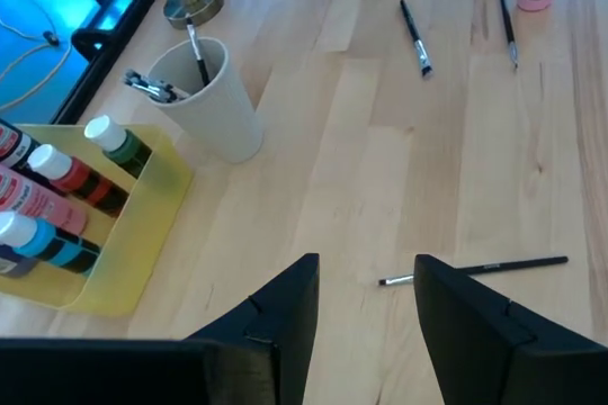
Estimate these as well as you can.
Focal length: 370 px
**Question:** A point further along the ray from the pink bottle at (2, 191) past the cup lies on which side of the cup, right or left?
(A) right (B) left
**Answer:** (A) right

**Question:** A hand sweeping in sideways from the right side of the frame would come level with which one first, the pink bottle at (2, 191) or the cup?
(A) the cup (B) the pink bottle
**Answer:** (A) the cup

